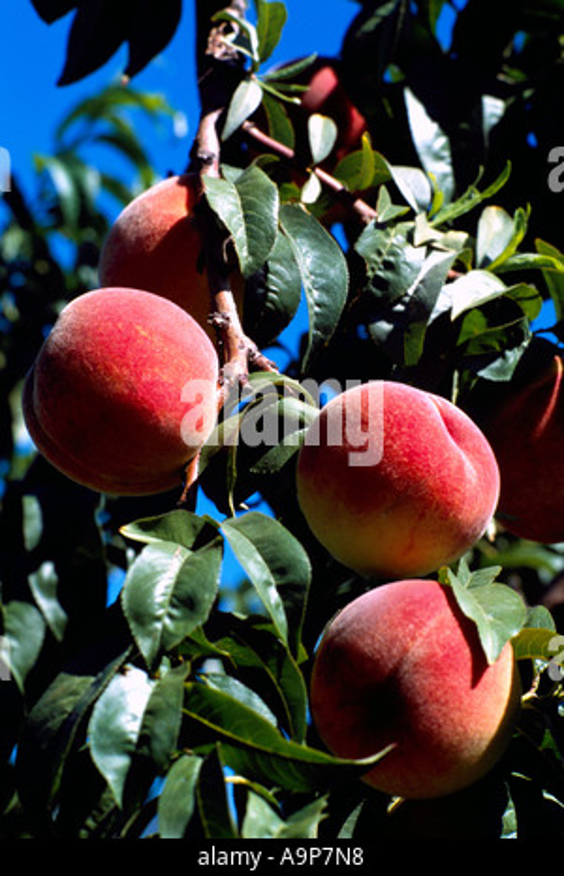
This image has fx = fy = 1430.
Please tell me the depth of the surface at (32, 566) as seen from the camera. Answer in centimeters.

Roughly 73.7 centimeters.

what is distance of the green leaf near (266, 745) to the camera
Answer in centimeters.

46.5 centimeters, roughly.

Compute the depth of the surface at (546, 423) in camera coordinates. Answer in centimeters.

Approximately 65.1 centimeters.

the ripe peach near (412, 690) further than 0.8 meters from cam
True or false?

false

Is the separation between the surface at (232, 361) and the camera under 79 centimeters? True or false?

true

